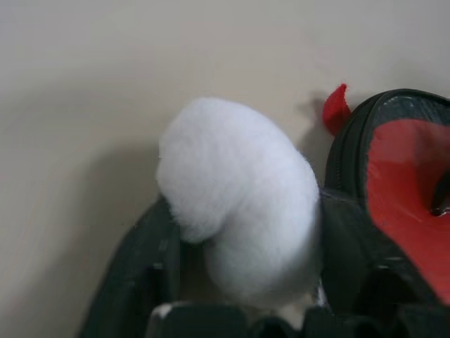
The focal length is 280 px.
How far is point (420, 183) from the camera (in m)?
0.148
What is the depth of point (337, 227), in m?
0.076
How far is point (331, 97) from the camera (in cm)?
16.8
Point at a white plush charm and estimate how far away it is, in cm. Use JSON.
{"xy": [239, 205], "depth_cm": 7.4}
